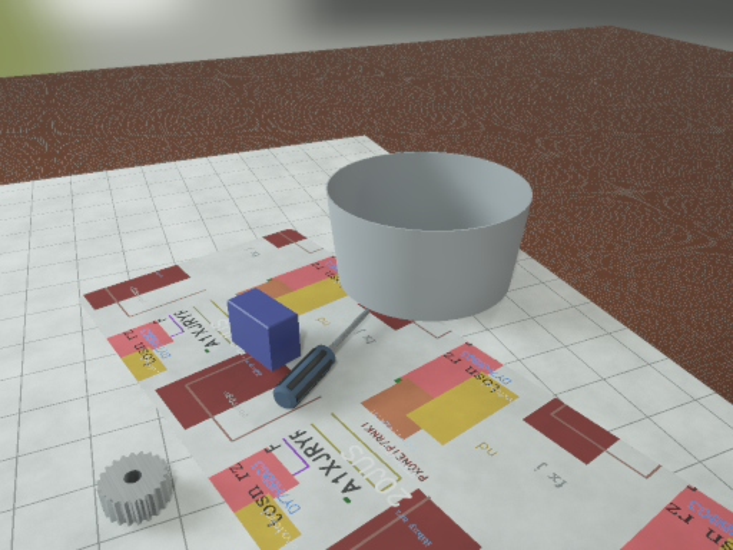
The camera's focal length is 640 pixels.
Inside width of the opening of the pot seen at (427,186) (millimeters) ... 225
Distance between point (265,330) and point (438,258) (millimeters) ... 183
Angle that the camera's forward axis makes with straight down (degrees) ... 60
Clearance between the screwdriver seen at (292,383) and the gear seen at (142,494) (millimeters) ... 108
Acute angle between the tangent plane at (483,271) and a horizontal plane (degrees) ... 84
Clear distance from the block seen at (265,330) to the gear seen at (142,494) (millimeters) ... 143
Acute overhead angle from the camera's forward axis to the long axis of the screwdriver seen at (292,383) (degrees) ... 28
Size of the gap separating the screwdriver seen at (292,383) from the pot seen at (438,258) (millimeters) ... 17
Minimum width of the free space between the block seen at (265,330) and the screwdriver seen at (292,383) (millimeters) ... 16
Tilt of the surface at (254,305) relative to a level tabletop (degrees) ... 1
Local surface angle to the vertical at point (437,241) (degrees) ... 6
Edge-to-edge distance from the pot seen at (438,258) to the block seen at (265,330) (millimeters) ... 101
